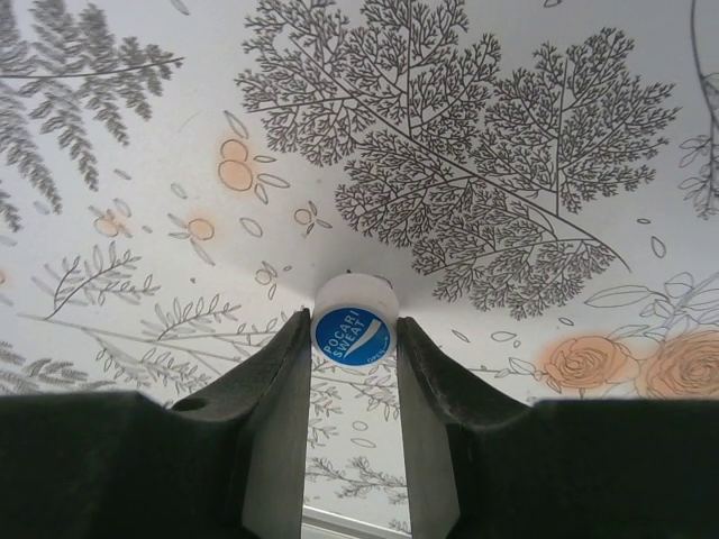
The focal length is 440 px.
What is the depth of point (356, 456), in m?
0.203
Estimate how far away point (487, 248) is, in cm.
14.4
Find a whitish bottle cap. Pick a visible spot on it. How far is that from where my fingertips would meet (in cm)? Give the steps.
Where the fingertips would meet: at (356, 324), depth ≈ 14.9 cm
Whitish bottle cap: at (355, 314), depth ≈ 13.4 cm
Forward = object depth − fingertip depth = 13.4 − 14.9 = -1.5 cm
Right of the fingertips ≈ 0.0 cm
Down from the fingertips ≈ -0.5 cm
Total distance = √(forward² + right² + down²) = √((-1.5)² + 0.0² + (-0.5)²) = 1.6 cm
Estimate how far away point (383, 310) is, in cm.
13.6
